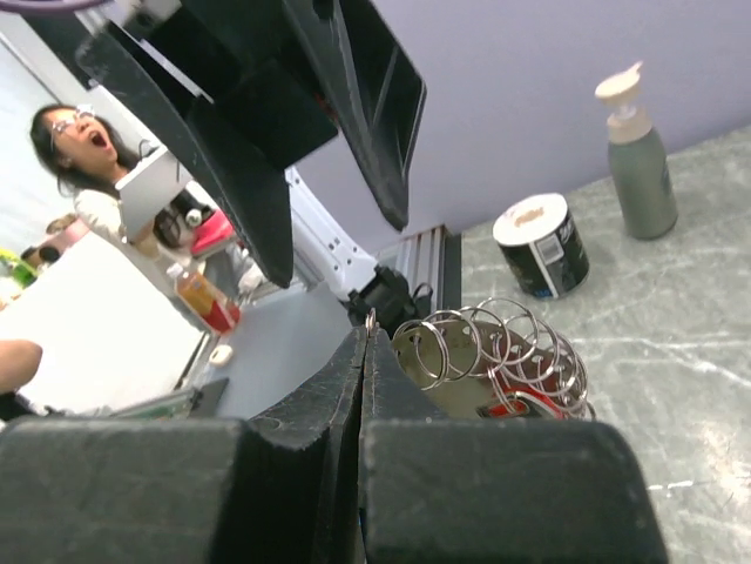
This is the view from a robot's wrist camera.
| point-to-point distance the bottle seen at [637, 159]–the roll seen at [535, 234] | 147 mm |
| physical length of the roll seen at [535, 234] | 137 mm |
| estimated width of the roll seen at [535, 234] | 91 mm |
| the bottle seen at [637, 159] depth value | 547 mm |
